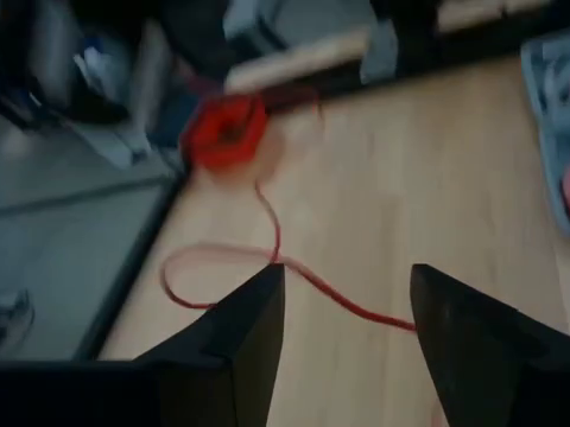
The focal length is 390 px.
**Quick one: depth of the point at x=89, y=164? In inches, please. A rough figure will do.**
Estimated at 115 in.

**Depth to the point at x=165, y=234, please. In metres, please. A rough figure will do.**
About 0.56 m.

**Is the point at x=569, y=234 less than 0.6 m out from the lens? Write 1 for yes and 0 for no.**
1

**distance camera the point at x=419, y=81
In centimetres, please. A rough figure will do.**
It's 50 cm away.

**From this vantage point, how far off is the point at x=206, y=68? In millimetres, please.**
It's about 1608 mm away.

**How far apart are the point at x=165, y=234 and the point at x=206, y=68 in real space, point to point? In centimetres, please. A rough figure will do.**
Around 123 cm.

